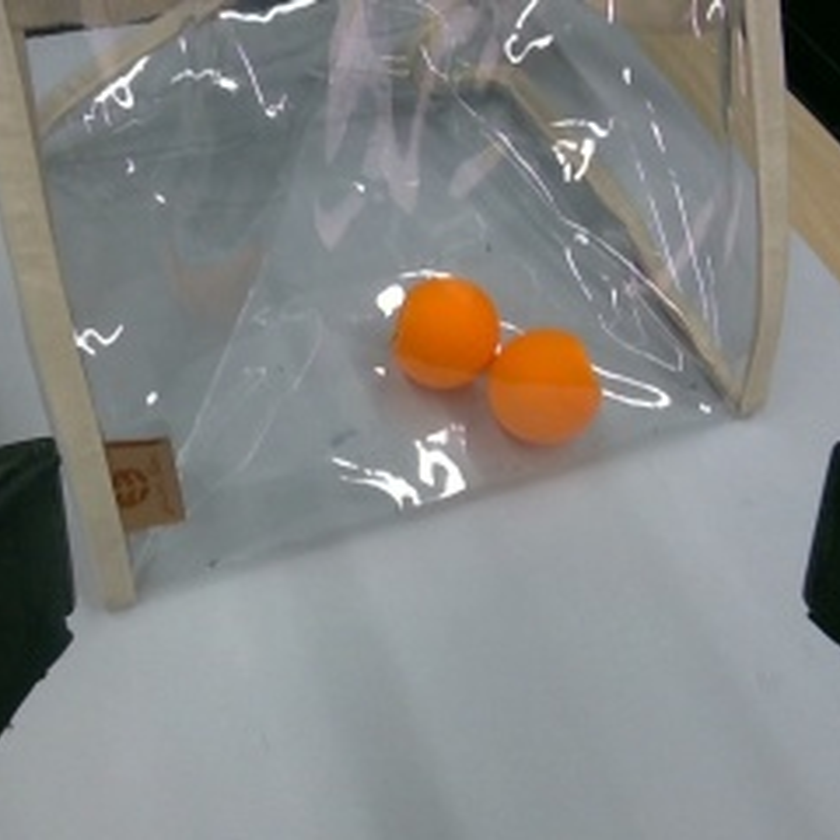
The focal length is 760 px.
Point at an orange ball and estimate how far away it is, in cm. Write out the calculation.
Location: (540, 376)
Edges: (518, 338), (568, 438)
Size in pixels = √((568 − 518)² + (438 − 338)²) = 112 px
Physical size ≈ 4.1 cm
Depth = focal length × physical size ÷ size in pixels = 760 × 4.1 ÷ 112 = 27.8 cm
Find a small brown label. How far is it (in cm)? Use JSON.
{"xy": [141, 460], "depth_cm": 20.9}
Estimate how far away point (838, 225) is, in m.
0.391
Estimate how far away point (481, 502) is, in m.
0.267
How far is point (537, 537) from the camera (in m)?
0.262
